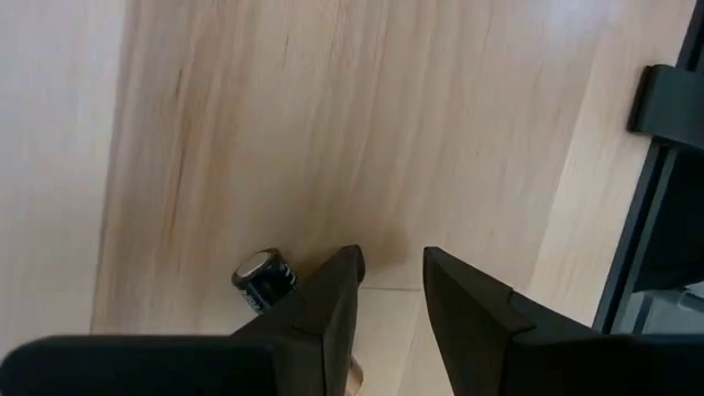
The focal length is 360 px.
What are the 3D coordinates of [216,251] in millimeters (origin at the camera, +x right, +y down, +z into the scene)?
(-37, 13, 95)

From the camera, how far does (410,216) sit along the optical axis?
0.368 feet

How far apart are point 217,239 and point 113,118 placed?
37 mm

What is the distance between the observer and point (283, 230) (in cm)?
10.0

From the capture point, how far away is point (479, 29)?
0.341 feet

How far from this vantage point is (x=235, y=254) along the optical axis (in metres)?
0.10

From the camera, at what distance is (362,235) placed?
0.11 m

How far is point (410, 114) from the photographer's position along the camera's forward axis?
0.10 m

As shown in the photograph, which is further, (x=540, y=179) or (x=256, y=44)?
(x=540, y=179)

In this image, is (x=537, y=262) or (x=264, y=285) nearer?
(x=264, y=285)

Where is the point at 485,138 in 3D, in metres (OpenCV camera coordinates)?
(0.042, -0.020, 0.114)

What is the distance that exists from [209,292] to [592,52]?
14.3 centimetres

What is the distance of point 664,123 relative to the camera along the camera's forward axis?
13.1 cm

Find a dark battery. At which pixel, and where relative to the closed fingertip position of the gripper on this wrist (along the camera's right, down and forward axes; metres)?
(262,278), offset (-0.034, 0.001, -0.016)

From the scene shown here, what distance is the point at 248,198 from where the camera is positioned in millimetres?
94

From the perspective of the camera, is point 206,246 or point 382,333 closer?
point 206,246

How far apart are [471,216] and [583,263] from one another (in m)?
0.06

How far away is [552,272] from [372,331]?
77mm
